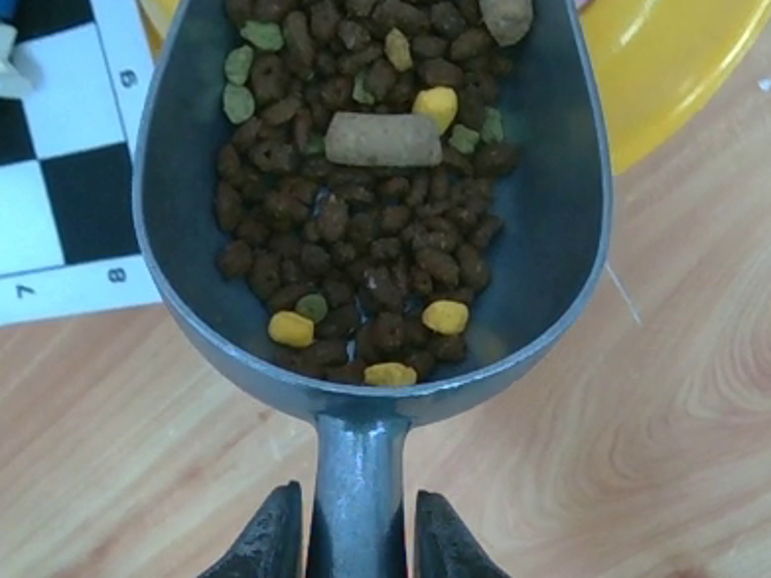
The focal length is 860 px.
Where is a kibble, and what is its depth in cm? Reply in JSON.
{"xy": [375, 10], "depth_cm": 17.0}
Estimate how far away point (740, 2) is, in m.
0.233
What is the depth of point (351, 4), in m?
0.169
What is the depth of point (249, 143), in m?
0.168
